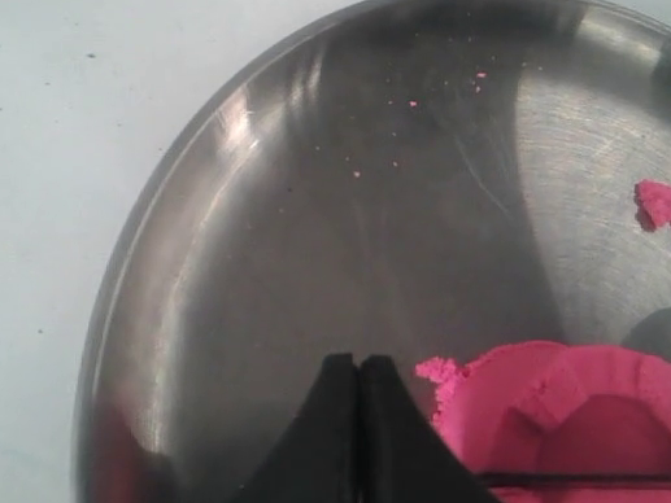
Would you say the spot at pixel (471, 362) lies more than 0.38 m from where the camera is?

No.

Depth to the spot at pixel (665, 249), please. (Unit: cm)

20.1

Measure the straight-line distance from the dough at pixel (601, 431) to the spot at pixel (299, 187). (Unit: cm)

9.5

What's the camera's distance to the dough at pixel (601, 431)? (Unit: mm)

144

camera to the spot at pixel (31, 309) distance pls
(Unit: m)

0.153

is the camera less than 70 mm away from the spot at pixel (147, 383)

No.

